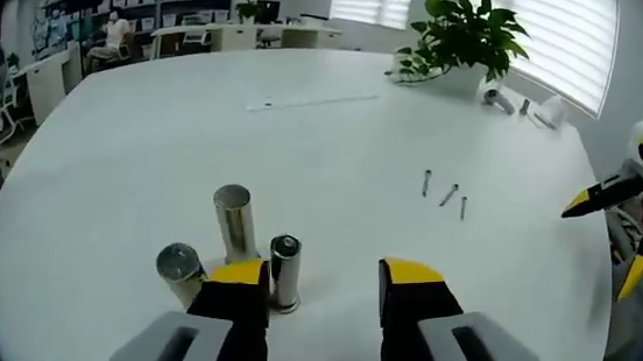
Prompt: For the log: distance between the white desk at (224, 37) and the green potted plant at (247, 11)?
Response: Roughly 62.2 cm

